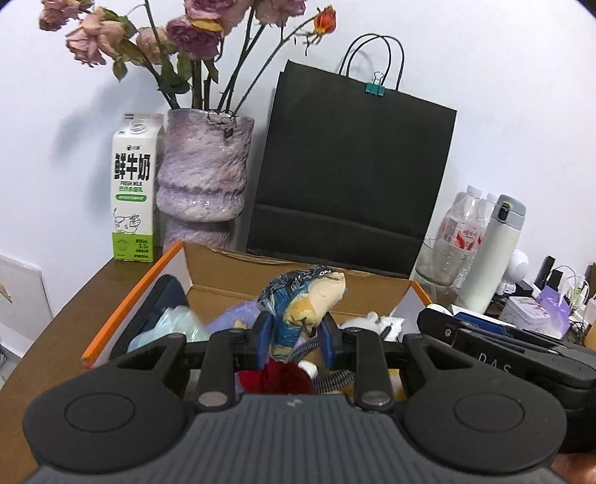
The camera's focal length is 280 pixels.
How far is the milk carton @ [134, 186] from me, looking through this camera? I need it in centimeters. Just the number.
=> 35.5
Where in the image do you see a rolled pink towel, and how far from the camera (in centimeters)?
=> No rolled pink towel in view
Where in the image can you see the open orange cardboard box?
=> [130, 297]
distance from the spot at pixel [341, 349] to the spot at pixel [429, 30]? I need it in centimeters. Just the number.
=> 56.3
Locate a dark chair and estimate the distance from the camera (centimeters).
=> No dark chair visible
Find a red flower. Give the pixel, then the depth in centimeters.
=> [276, 375], 17.6 cm
